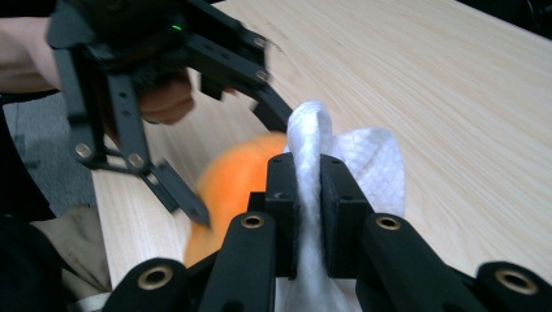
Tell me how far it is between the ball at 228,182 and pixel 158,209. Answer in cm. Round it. ~15cm
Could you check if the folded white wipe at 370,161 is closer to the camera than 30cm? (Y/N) Y
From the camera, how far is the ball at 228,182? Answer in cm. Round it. ~12cm
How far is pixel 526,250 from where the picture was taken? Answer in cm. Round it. ~21cm
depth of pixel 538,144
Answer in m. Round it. ~0.28m
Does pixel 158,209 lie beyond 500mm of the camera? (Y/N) N
